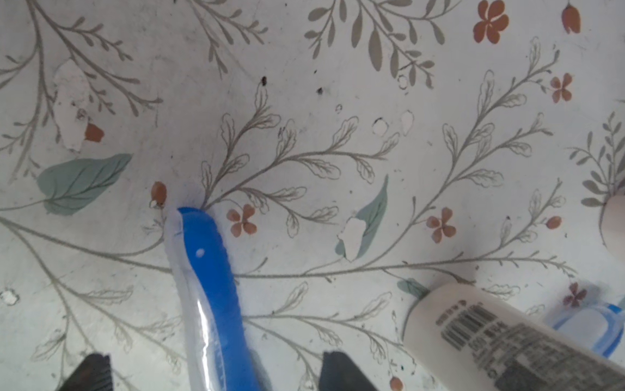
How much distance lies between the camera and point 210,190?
0.13 m

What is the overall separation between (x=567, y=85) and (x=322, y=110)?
11.0 cm

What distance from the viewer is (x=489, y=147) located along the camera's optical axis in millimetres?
172

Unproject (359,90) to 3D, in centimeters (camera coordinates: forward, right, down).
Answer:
(14.5, 1.6, -3.8)

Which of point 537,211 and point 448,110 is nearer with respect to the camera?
point 448,110

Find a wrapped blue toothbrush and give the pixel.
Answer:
[224,333]

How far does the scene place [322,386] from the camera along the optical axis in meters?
0.11

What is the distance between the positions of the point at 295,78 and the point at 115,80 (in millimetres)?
64

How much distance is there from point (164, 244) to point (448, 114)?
0.12m

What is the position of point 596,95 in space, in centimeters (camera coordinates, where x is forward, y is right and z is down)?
(18.8, 11.8, -4.2)

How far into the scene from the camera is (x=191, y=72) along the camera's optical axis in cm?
11.8

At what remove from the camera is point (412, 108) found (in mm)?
155

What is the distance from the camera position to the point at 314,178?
5.69 inches

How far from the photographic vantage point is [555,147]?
185 millimetres

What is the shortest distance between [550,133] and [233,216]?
141 mm

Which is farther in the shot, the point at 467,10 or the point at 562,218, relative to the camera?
the point at 562,218

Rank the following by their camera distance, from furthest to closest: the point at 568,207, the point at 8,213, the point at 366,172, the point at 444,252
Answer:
the point at 568,207
the point at 444,252
the point at 366,172
the point at 8,213

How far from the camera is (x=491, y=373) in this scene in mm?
136
